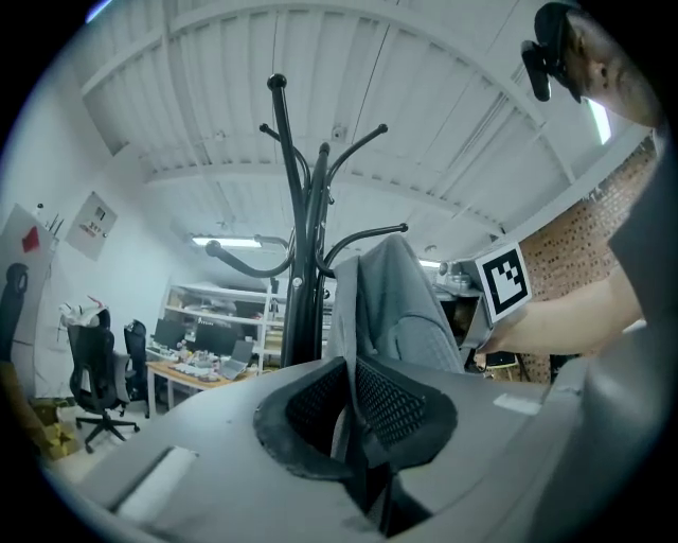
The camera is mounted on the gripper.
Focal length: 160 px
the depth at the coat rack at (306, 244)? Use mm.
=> around 206 millimeters
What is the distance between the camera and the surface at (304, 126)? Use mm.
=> around 1095 millimeters
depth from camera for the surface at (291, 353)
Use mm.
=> around 164 millimeters
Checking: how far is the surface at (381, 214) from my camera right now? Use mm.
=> around 2145 millimeters
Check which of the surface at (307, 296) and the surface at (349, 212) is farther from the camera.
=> the surface at (349, 212)
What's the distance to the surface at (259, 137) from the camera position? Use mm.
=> around 1135 millimeters
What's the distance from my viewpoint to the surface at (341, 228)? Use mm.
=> around 2456 millimeters
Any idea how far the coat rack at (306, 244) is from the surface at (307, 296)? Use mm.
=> around 69 millimeters
